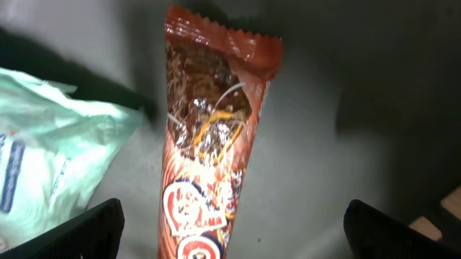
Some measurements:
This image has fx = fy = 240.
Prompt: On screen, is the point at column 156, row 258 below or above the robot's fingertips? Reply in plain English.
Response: In the camera image, the point at column 156, row 258 is below the robot's fingertips.

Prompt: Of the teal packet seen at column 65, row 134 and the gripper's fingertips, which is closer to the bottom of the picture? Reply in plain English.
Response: The gripper's fingertips are nearer the bottom of the picture than the teal packet seen at column 65, row 134.

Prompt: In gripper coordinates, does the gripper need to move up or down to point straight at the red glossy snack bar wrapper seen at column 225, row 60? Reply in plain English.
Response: For pointing at the red glossy snack bar wrapper seen at column 225, row 60, the required vertical shift in the end effector's frame is up.

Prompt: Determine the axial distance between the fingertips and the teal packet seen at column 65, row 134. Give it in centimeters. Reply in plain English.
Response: 1.7 cm forward.

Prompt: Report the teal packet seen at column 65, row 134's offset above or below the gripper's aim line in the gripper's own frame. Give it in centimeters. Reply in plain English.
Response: The gripper's vertical error to the teal packet seen at column 65, row 134, expressed in its own frame, is 2.7 cm up.

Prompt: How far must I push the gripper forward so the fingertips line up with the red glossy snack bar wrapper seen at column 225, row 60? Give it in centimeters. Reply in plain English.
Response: Approx. 2.0 cm.

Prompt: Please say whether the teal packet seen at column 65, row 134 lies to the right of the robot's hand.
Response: No.

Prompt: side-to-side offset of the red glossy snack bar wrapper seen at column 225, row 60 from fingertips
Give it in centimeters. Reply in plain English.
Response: Roughly 0.2 cm to the left for the red glossy snack bar wrapper seen at column 225, row 60.

